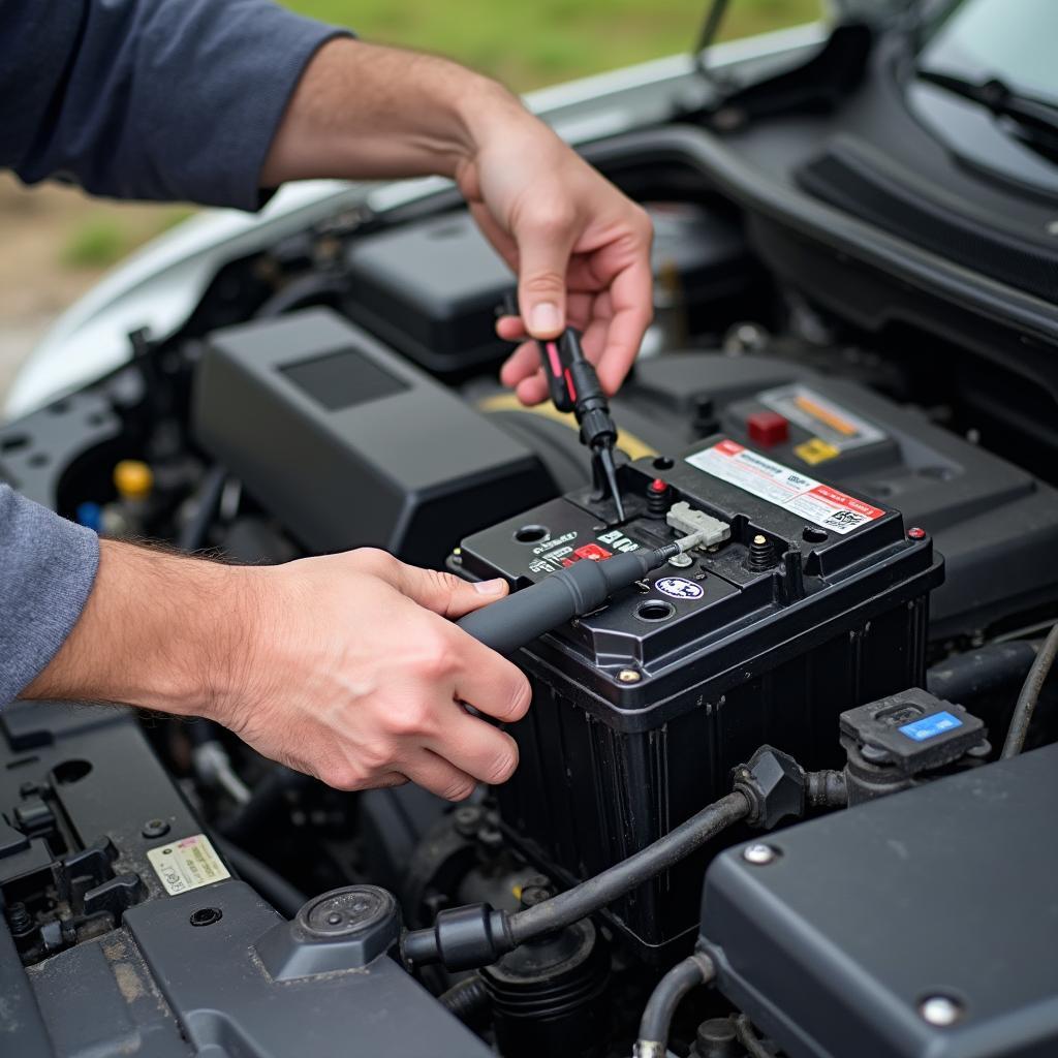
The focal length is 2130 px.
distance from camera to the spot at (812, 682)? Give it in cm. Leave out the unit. 97.0
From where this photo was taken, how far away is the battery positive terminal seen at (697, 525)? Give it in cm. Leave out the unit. 97.2
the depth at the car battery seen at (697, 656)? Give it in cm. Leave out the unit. 91.2
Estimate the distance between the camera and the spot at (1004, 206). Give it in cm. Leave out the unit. 124.3
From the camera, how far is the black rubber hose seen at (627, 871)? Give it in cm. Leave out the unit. 90.8
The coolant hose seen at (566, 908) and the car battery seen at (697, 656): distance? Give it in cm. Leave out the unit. 12.2
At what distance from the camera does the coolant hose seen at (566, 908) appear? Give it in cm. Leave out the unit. 91.6
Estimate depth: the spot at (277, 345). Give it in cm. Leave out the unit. 135.4
